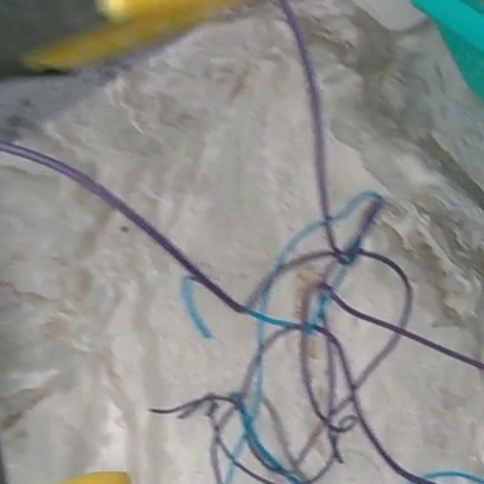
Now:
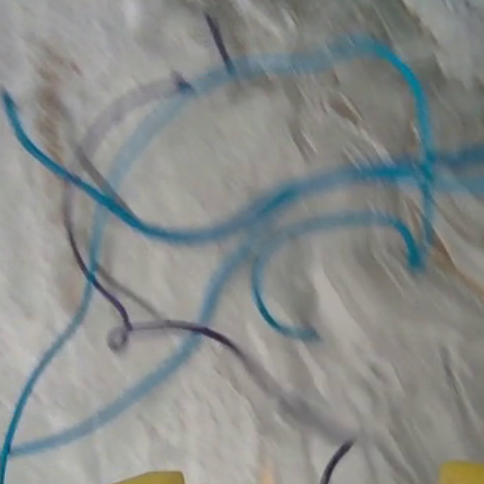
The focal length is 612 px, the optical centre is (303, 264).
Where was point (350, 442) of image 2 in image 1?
out of view
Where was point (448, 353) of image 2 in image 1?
out of view
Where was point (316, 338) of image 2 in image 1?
out of view
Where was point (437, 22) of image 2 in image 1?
out of view
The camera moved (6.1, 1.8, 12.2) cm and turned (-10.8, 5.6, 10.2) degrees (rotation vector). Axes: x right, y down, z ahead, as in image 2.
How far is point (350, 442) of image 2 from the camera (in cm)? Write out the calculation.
Match in image 1: out of view, so can't triangulate
Depth by eye ≈ 15.7 cm
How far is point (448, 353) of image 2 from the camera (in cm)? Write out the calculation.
Match in image 1: out of view, so can't triangulate
Depth by eye ≈ 15.7 cm
